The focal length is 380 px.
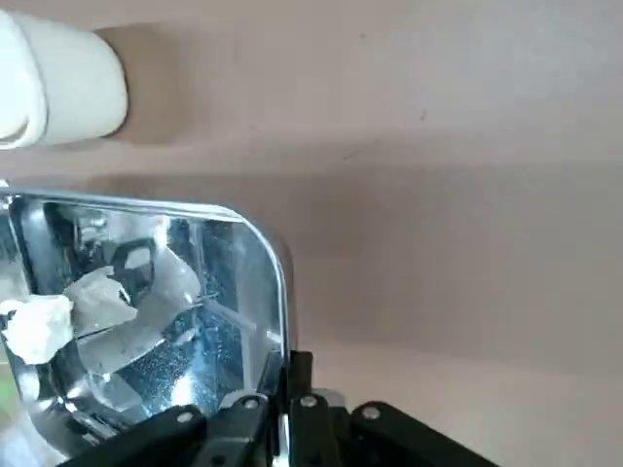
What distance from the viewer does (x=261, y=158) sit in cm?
44.8

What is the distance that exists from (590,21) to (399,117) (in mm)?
175

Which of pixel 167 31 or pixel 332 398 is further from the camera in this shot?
pixel 167 31

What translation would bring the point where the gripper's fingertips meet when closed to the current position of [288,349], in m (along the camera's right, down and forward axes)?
(-0.001, -0.010, -0.009)

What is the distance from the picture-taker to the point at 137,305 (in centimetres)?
21.1

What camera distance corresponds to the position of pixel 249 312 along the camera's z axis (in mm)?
180

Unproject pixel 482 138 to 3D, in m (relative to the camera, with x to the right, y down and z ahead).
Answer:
(0.170, -0.097, 0.376)

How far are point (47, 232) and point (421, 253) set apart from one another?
35.1 centimetres

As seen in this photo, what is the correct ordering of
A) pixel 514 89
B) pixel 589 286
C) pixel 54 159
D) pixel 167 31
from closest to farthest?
pixel 514 89
pixel 589 286
pixel 167 31
pixel 54 159

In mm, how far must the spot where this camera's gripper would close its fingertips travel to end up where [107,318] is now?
127

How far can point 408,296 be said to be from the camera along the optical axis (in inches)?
17.77

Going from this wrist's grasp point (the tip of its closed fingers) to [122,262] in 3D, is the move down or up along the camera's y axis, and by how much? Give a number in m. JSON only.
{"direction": "up", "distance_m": 0.040}

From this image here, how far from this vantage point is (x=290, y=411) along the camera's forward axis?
10.6 centimetres

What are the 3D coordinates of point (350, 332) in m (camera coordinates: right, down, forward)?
(0.050, 0.127, 0.491)

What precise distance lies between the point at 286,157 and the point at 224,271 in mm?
281

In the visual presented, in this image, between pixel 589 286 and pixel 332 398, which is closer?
pixel 332 398

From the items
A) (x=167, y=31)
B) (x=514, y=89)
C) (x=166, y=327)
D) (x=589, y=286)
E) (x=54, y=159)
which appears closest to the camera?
(x=166, y=327)

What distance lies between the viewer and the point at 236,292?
0.589 feet

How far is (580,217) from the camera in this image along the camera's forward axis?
0.374 meters

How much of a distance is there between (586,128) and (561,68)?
0.061m

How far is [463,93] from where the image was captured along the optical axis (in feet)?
1.206

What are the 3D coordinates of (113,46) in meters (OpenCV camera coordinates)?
(-0.242, -0.229, 0.453)

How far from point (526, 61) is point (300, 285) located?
13.42 inches

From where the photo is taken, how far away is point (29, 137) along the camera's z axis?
1.215 ft

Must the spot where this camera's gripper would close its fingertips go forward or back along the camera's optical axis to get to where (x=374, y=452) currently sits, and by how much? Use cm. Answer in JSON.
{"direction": "back", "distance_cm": 5.8}

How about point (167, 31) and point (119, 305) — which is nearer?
point (119, 305)

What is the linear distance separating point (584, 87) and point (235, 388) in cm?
38.6
